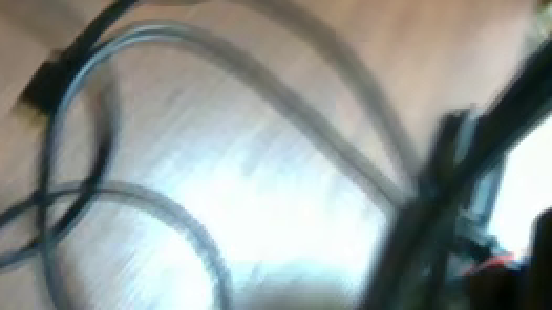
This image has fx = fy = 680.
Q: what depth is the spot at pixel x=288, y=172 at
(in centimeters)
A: Around 42.8 centimetres
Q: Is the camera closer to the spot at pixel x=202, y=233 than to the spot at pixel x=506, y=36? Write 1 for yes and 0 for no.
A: 1
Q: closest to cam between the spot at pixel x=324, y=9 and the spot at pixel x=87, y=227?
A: The spot at pixel x=87, y=227
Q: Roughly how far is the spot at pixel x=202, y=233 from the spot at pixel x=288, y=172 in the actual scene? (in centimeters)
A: Around 8.0 centimetres
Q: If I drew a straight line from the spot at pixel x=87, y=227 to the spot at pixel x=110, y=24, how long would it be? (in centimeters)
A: Around 10.7 centimetres
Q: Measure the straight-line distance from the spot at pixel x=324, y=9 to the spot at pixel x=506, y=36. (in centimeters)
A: Around 26.4 centimetres
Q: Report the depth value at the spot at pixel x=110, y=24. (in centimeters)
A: Around 35.5 centimetres
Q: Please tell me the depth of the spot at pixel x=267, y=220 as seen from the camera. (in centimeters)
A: Around 40.4 centimetres
